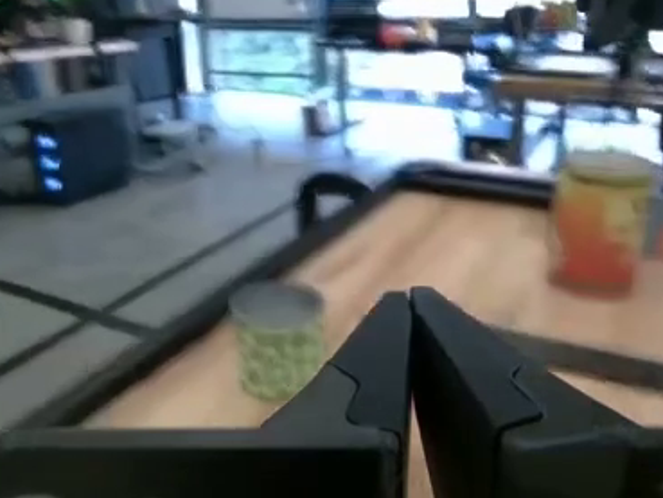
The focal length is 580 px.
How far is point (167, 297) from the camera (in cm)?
215.6
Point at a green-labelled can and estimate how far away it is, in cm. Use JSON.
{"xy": [279, 335], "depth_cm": 38.0}
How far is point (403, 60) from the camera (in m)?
4.54
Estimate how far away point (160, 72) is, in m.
4.27
